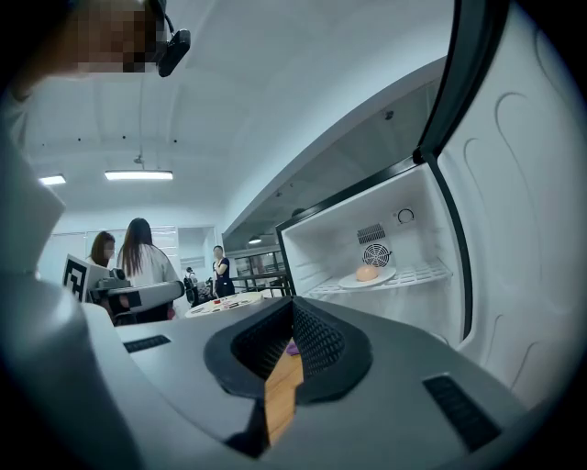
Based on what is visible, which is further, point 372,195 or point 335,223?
point 335,223

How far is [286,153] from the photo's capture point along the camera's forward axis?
5.038ft

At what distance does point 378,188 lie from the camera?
0.22 meters

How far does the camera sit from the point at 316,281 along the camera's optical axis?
0.43m

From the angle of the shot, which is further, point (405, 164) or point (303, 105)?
point (303, 105)

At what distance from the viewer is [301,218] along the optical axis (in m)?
0.34

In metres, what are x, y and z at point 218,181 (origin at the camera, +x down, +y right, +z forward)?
(-1.352, -2.045, 3.384)

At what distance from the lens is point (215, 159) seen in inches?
109.27

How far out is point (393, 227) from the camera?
364 millimetres

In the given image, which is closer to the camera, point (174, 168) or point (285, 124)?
point (285, 124)

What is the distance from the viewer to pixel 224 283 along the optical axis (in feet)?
7.13

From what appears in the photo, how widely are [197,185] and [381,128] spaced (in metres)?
4.36

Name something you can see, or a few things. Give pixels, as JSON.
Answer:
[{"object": "fridge door", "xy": [523, 184]}]

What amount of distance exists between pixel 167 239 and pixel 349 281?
366.1 centimetres

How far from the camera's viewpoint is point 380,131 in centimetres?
213.0

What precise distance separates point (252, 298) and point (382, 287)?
1.61m

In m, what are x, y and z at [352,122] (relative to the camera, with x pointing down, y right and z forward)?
(-0.999, 0.540, 1.029)

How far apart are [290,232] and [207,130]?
3044 mm
